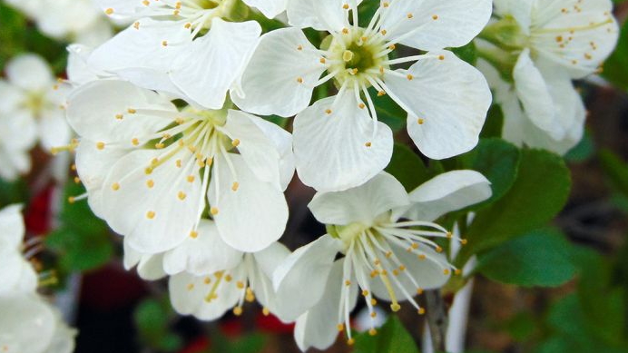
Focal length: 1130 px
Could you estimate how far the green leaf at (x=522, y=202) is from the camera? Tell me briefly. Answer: Along the camera's viewing axis, the green leaf at (x=522, y=202) is 14.6 cm out.
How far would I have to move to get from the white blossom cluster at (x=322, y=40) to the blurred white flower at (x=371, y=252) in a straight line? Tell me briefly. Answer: Straight-line distance, the white blossom cluster at (x=322, y=40) to the blurred white flower at (x=371, y=252): 2.7 cm.
